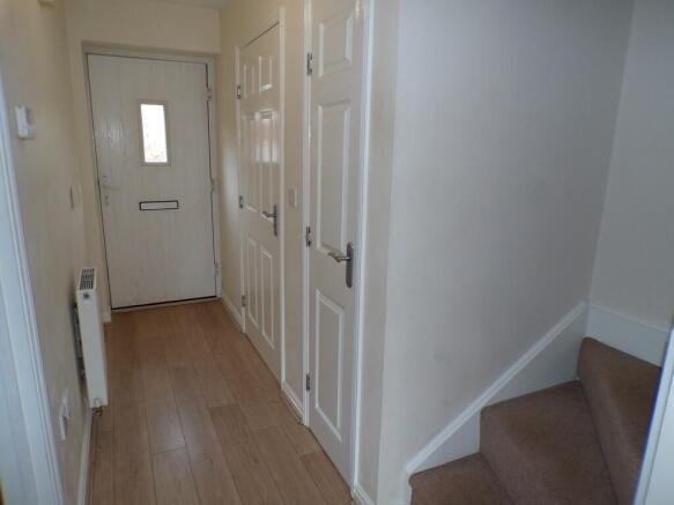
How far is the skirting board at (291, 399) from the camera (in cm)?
258.3
